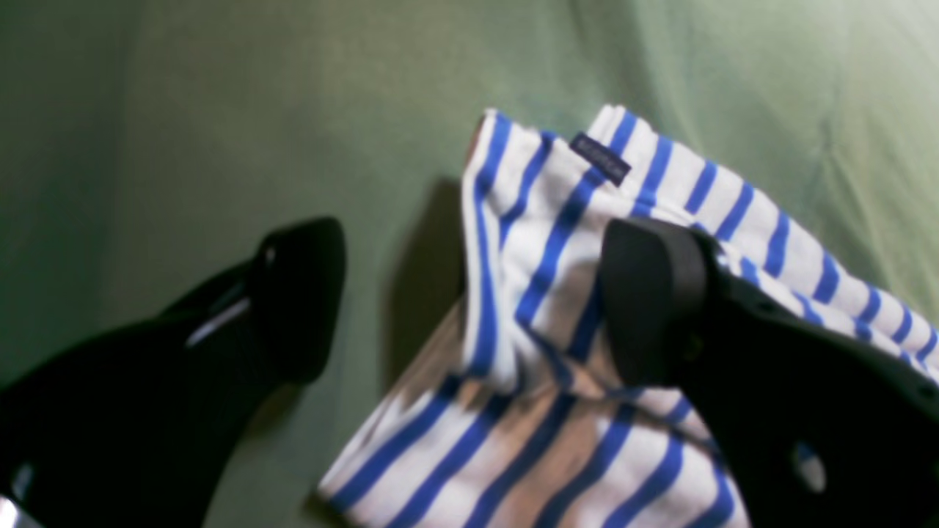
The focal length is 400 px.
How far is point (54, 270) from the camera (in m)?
0.12
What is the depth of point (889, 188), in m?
0.19
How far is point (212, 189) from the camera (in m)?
0.13
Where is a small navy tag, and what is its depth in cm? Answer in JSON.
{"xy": [595, 152], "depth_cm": 12.0}
